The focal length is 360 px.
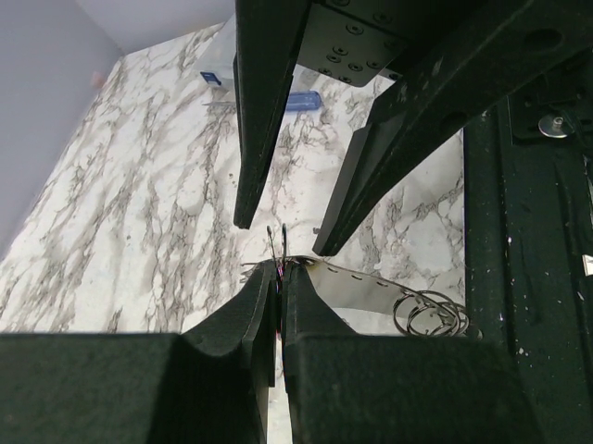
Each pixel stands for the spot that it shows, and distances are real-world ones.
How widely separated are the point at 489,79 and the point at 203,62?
53.3 centimetres

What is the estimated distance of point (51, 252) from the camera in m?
0.547

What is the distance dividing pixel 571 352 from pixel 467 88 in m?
0.235

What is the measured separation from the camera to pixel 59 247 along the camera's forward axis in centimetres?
54.5

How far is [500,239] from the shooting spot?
0.301 meters

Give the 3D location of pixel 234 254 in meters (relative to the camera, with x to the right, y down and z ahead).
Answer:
(-0.071, 0.031, 0.399)

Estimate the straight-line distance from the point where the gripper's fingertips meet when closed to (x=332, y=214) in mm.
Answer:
35

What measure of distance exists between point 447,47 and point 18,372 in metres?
0.116

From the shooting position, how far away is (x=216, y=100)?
1.838 ft

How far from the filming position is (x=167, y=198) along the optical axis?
1.625ft

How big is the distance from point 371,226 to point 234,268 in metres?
0.151

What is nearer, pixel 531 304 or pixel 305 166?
pixel 531 304

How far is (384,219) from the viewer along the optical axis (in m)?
0.347

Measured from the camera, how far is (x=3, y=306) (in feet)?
1.743

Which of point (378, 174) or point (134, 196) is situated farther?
point (134, 196)

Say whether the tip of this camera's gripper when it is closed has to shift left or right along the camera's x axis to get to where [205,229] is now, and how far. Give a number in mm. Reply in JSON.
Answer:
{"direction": "left", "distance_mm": 107}

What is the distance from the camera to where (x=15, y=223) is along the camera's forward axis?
2.067 feet

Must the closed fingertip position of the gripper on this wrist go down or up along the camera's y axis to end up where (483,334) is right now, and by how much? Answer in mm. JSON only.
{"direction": "down", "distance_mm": 63}

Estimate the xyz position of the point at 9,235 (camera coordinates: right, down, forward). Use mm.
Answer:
(-501, 15, 620)

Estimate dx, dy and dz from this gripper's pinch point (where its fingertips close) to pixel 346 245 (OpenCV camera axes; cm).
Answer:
(5.1, 0.0, 20.1)

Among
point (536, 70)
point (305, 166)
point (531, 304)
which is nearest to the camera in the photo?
point (536, 70)

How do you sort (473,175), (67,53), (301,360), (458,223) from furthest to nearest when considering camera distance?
(67,53)
(473,175)
(458,223)
(301,360)

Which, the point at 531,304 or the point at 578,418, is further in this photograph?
the point at 531,304

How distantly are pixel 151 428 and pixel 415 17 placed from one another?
123 millimetres

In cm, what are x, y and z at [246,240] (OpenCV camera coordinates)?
(-5.8, 1.6, 40.2)

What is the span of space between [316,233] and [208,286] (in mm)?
132

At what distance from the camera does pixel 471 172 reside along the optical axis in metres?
0.341
